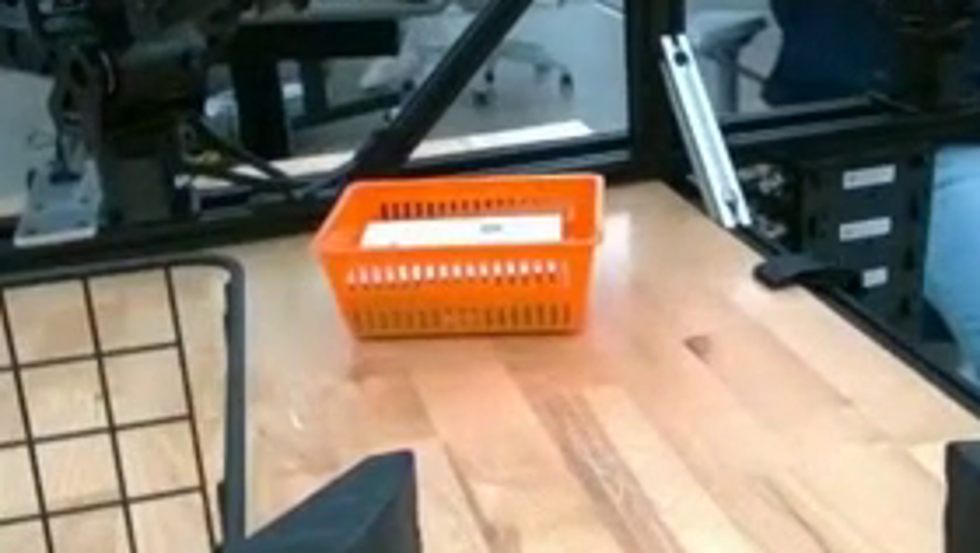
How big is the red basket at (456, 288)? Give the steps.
Actual size ≈ 14.4 cm
Edges: (320, 260), (593, 252)
Size in pixels = √((593 - 320)² + (260 - 252)²) = 273 px
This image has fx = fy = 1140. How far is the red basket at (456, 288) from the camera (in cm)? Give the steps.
Distance = focal length × actual size / size in pixels = 1140 × 14.4 / 273 = 60.1 cm
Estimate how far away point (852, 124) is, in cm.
88.8
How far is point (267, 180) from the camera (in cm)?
79.7
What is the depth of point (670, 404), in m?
0.544
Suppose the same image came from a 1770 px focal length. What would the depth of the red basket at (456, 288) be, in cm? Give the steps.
Distance = focal length × actual size / size in pixels = 1770 × 14.4 / 273 = 93.4 cm
